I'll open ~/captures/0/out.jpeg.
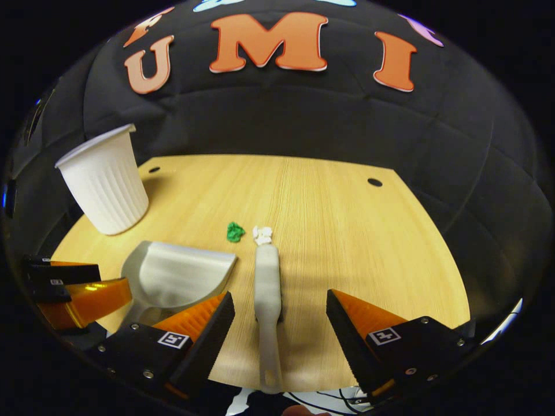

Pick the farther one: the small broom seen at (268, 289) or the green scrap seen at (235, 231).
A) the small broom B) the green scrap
B)

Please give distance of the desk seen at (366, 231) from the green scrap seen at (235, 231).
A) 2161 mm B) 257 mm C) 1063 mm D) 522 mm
B)

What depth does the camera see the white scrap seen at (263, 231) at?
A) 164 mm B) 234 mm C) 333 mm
C)

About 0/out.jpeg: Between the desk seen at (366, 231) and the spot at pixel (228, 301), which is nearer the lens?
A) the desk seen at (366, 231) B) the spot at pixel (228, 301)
B)

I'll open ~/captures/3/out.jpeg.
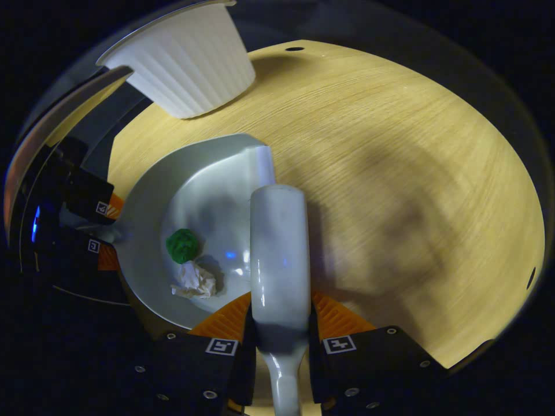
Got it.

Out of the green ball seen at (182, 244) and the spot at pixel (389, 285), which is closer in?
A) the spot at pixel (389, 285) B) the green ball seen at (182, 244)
A)

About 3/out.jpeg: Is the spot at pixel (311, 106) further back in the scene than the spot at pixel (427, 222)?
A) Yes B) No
A)

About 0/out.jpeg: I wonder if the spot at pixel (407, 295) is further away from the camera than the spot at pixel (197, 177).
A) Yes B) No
B)

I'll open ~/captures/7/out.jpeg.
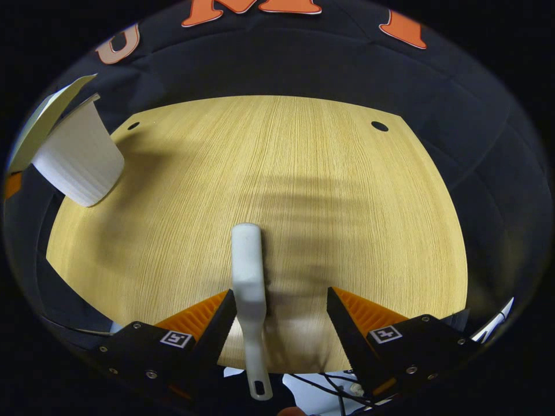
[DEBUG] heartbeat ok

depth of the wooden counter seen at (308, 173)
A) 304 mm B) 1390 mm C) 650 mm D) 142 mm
A)

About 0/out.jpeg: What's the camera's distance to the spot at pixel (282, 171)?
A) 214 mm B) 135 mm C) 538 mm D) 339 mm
C)

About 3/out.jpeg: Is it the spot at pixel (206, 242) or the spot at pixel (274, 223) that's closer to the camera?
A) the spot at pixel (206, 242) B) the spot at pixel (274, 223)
B)

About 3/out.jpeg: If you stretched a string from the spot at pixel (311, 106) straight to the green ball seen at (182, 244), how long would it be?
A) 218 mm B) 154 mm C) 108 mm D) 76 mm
A)

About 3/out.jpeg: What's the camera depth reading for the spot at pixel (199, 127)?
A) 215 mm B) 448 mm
A)

